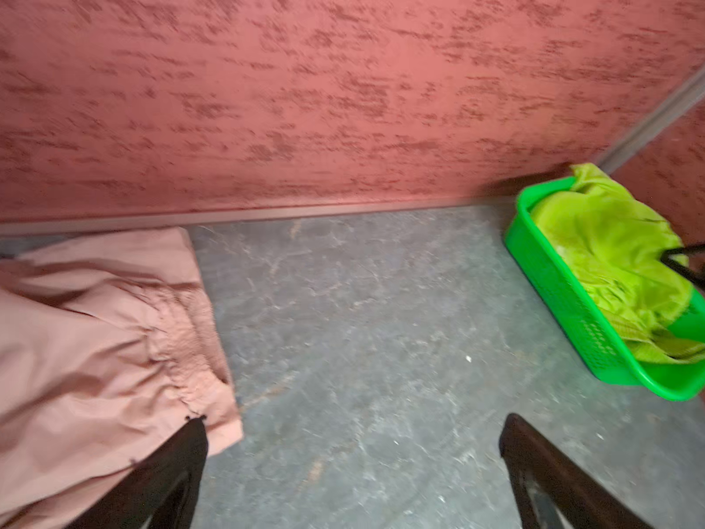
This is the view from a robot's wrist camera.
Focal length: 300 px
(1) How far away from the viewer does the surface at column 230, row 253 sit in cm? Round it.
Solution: About 46 cm from the camera.
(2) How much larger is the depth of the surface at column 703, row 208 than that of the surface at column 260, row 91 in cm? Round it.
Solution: That's about 22 cm.
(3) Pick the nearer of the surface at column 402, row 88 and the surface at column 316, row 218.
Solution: The surface at column 402, row 88 is closer to the camera.
